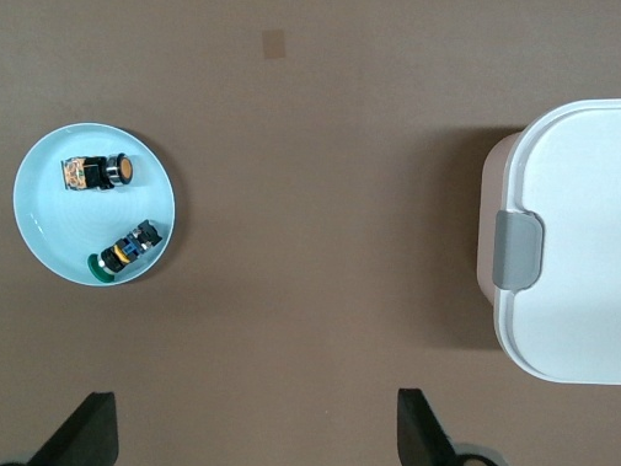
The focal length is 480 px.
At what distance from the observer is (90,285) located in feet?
1.76

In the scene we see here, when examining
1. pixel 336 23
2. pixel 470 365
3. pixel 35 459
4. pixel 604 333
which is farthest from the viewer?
pixel 470 365

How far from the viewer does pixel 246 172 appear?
1.755ft

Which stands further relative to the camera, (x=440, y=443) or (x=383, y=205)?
(x=383, y=205)

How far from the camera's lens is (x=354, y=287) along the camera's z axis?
55.9cm

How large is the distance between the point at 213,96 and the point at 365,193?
201 millimetres

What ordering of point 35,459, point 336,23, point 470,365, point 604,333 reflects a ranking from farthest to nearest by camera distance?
1. point 470,365
2. point 336,23
3. point 604,333
4. point 35,459

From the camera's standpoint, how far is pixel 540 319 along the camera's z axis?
0.40 meters

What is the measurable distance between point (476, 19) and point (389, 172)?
185 millimetres

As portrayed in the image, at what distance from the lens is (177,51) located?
510mm

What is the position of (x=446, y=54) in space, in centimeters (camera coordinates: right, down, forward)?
(14.6, -19.2, 51.1)

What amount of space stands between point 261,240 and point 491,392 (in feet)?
1.08

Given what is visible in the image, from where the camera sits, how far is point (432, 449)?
0.12 m

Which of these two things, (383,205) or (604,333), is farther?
(383,205)

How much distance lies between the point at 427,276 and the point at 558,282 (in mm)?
175

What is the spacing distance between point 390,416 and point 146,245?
0.35m

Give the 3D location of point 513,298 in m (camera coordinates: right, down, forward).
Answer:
(0.166, 0.053, 0.399)

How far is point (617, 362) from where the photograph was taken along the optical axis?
0.41 m

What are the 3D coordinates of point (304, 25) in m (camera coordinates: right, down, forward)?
(-0.007, -0.224, 0.505)

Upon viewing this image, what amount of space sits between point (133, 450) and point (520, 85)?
63.3 centimetres

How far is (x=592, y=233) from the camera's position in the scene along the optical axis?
0.39 metres

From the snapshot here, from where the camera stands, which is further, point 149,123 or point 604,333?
point 149,123

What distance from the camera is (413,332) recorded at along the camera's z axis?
569 mm
